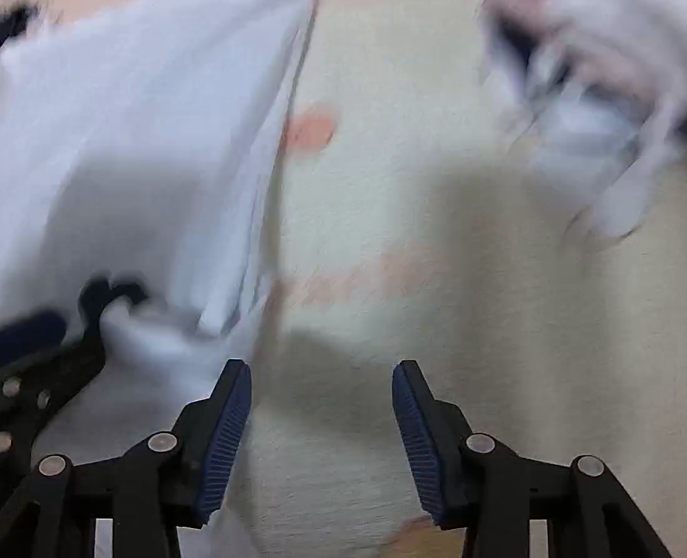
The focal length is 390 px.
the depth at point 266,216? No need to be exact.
13 cm
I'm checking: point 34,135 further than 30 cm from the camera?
no
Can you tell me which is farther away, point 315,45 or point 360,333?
point 315,45
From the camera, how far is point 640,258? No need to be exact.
12 cm
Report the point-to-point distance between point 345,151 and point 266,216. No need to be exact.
4 cm
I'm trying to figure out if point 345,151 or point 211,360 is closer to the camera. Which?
point 211,360
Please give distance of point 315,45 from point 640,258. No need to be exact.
18 cm
